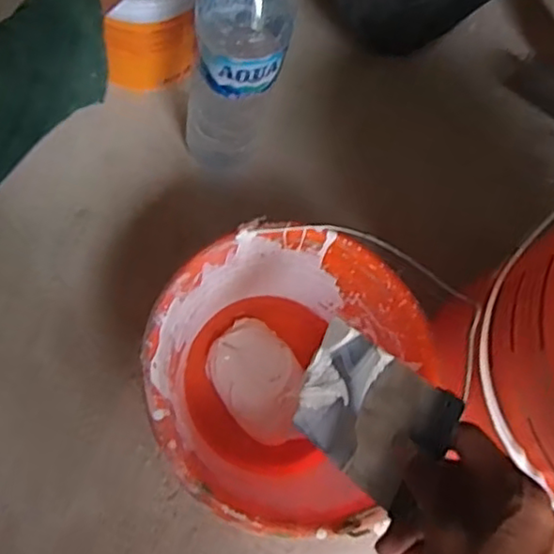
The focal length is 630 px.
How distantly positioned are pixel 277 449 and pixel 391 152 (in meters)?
0.380

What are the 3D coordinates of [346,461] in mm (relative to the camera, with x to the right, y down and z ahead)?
(45, 127, 472)

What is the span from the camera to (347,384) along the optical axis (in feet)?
1.515

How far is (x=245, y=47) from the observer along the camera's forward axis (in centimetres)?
49.5

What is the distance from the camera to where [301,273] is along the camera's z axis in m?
0.626

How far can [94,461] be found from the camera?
62.7cm

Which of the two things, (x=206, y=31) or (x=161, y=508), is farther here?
(x=161, y=508)

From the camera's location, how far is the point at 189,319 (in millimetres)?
586

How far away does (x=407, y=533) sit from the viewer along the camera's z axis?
41.4cm

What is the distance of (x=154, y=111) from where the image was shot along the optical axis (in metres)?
0.707

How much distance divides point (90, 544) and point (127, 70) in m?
0.494

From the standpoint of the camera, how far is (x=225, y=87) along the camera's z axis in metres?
0.550

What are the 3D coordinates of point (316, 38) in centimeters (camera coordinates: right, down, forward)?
(4.6, -29.7, 76.6)

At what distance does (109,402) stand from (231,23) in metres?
0.389

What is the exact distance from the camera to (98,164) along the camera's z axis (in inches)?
27.34

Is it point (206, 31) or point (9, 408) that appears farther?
point (9, 408)

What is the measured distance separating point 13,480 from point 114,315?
0.623ft

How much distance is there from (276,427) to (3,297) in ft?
1.046

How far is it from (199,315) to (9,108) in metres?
0.289

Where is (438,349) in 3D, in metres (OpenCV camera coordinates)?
(0.126, 0.056, 0.545)
